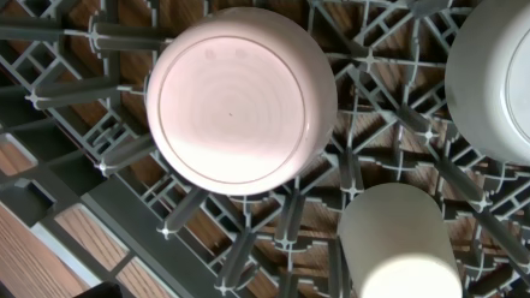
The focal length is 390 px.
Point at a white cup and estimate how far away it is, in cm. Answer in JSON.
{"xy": [393, 236], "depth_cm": 22.5}
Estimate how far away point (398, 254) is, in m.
0.211
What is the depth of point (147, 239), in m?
0.294
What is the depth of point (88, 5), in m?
0.286
